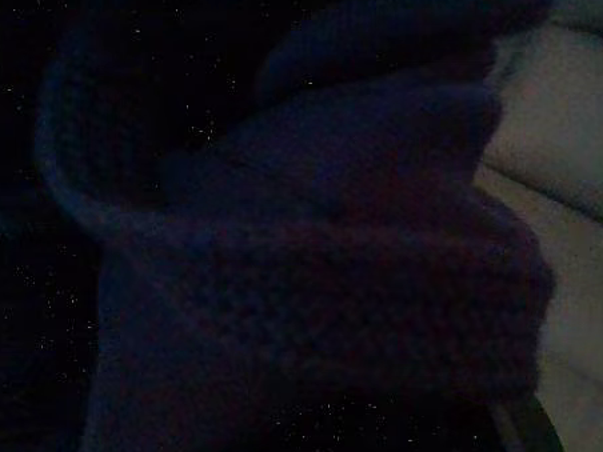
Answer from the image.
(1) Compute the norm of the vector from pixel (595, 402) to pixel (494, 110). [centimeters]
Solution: Around 48.2 cm
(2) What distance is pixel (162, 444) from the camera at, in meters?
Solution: Around 0.058 m
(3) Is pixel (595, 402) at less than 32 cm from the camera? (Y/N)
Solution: N
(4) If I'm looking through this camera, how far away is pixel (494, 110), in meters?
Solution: Around 0.062 m
